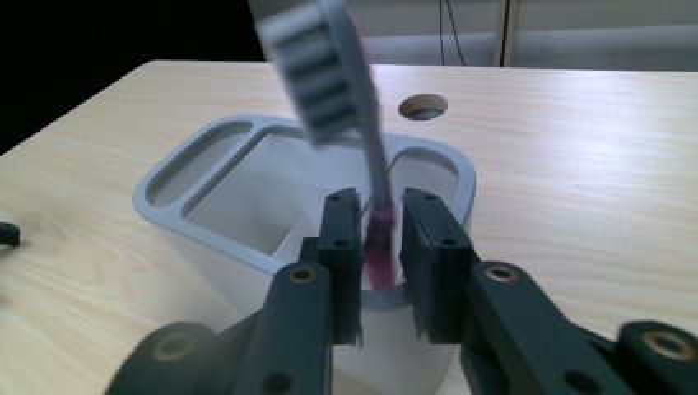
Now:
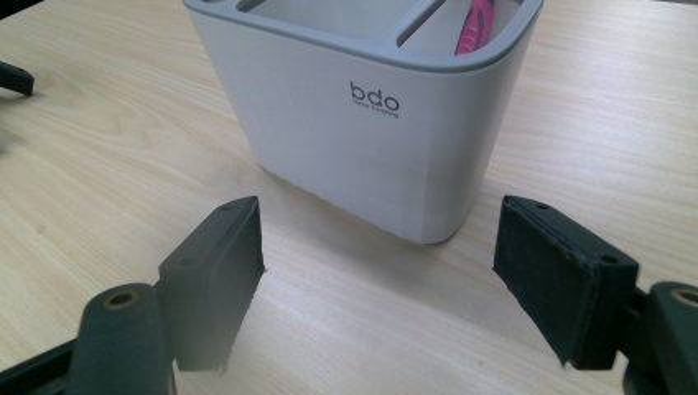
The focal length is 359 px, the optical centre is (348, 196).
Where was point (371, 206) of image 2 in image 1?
[350, 368]
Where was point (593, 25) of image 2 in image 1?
[553, 104]
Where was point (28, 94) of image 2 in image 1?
[16, 245]
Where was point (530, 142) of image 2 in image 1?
[509, 251]
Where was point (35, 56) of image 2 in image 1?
[23, 199]
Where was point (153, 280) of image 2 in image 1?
out of view
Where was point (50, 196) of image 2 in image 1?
[30, 370]
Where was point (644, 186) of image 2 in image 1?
[632, 294]
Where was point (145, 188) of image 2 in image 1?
[127, 350]
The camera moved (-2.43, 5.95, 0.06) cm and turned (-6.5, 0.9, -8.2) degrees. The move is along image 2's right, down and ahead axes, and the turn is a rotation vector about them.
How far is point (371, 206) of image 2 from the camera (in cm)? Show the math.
Same point in image 1: (350, 368)
Lens distortion: small
With the camera's turn undone = (350, 368) rotated by (6.5, -0.9, 8.2) degrees = (324, 319)
Parallax in y = 319 - 206 = 113 px
Pixels from centre = 319 - 196 = 123 px
Depth = (focal length × move down - pixels from centre × move ahead) / parallax = (359 × 5.95 - 123 × 0.06) / 113 = (2136.05 - 7.38) / 113 = 2128.67 / 113 = 18.8 cm
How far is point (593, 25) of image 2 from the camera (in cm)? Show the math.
Same point in image 1: (553, 104)
Lens distortion: small
With the camera's turn undone = (553, 104) rotated by (6.5, -0.9, 8.2) degrees = (566, 91)
Parallax in y = 91 - 25 = 66 px
Pixels from centre = 91 - 196 = -105 px
Depth = (focal length × move down - pixels from centre × move ahead) / parallax = (359 × 5.95 - (-105) × 0.06) / 66 = (2136.05 - (-6.3)) / 66 = 2142.35 / 66 = 32.5 cm
